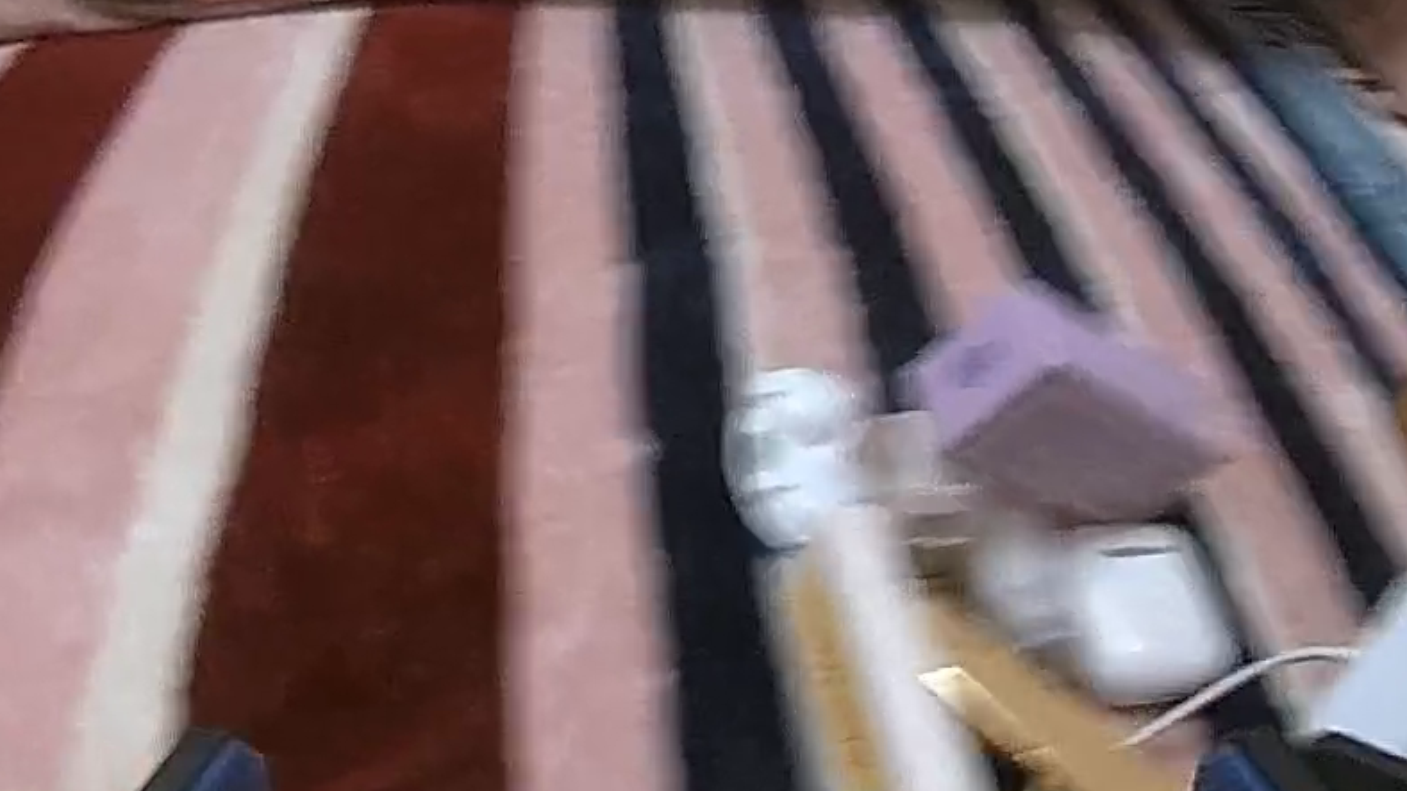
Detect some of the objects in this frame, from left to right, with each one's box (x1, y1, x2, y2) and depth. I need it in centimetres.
white round object: [723, 368, 864, 554]; 28.2 cm
purple box: [903, 284, 1232, 523]; 24.1 cm
white round object: [1066, 525, 1239, 707]; 25.5 cm

